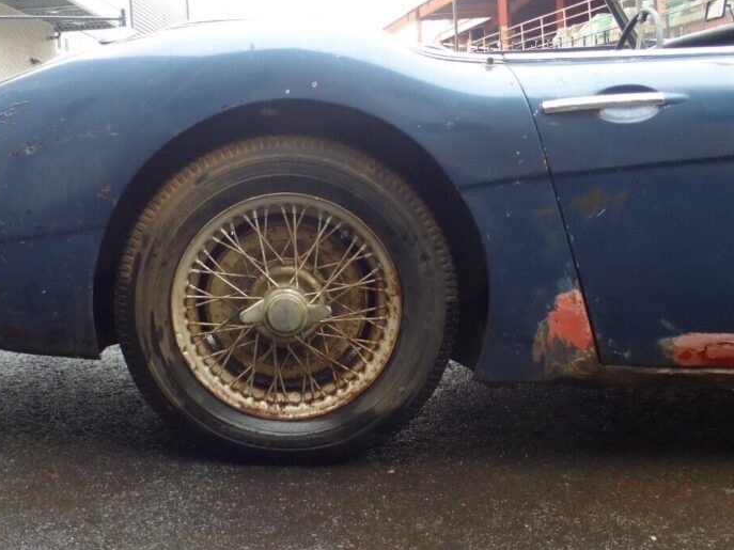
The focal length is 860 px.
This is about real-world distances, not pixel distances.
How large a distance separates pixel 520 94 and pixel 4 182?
1.21 m

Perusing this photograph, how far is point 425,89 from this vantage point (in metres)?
1.98

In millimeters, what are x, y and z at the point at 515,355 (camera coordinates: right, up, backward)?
(334, -181, -2031)

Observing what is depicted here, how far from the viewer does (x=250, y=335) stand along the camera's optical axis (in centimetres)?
206

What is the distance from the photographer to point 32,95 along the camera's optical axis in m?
1.92

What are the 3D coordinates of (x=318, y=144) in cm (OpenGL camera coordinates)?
(-11, 31, -201)

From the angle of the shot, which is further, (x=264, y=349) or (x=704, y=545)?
(x=264, y=349)

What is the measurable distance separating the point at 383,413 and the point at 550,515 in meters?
0.42

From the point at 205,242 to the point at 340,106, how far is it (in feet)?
1.46

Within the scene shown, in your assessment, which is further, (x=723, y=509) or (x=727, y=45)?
(x=727, y=45)

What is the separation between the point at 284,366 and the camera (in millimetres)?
2095

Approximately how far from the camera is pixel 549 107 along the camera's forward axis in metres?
2.00

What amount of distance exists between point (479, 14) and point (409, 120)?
135 ft

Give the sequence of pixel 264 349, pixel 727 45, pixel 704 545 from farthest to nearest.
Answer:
1. pixel 727 45
2. pixel 264 349
3. pixel 704 545

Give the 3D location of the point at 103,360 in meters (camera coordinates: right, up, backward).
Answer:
(-0.98, -0.32, -3.14)

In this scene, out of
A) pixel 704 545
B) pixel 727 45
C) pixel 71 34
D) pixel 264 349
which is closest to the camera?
pixel 704 545

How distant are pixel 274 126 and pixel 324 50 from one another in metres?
0.22

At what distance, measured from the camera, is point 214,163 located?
198cm

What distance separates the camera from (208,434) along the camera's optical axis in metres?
2.03

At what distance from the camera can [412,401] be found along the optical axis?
2056mm

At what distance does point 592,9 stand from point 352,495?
3222 mm

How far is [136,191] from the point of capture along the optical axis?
2.02 m

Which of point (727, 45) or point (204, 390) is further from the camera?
point (727, 45)
